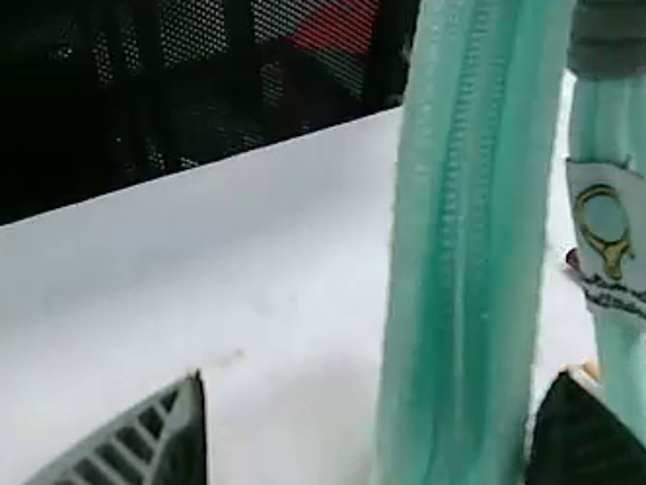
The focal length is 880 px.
- Are the camera and pixel x=106, y=209 separated by more than 30 inches?
= no
- How far is pixel x=559, y=450 from where the picture was taken in inches? Number only.
= 4.6
- Ranking pixel x=100, y=240 and pixel x=30, y=373 by distance from the camera, which comes out farther?
= pixel x=100, y=240
